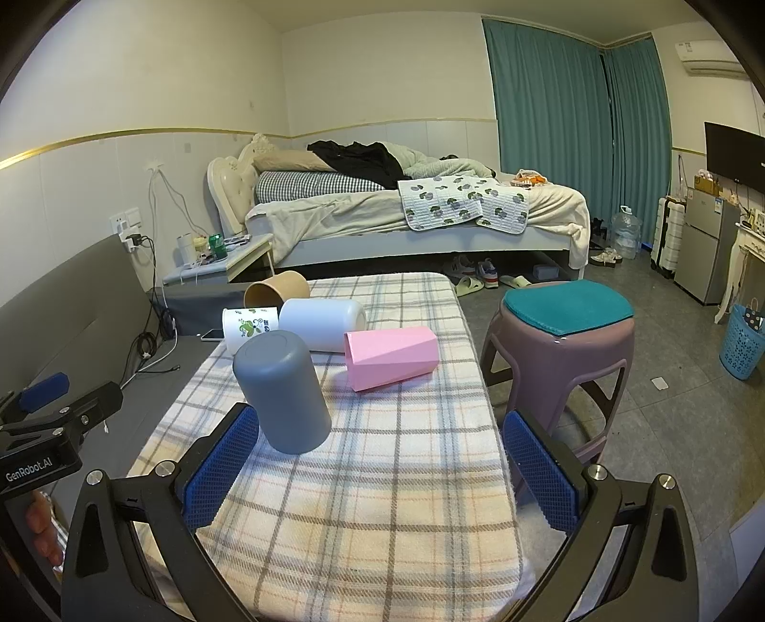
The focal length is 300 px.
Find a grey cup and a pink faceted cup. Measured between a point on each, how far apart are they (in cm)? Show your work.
Grey cup: pixel (282, 393), depth ~ 22.1 cm
Pink faceted cup: pixel (392, 357), depth ~ 29.8 cm
Offset across the image ~ 9.2 cm
Depth offset = 29.8 - 22.1 = 7.7 cm
Total distance = sqrt(offset across the image**2 + depth offset**2) = sqrt(9.2**2 + 7.7**2) = 12.0 cm
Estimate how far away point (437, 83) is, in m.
2.160
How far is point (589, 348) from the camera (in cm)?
42.4
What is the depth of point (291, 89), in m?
2.213
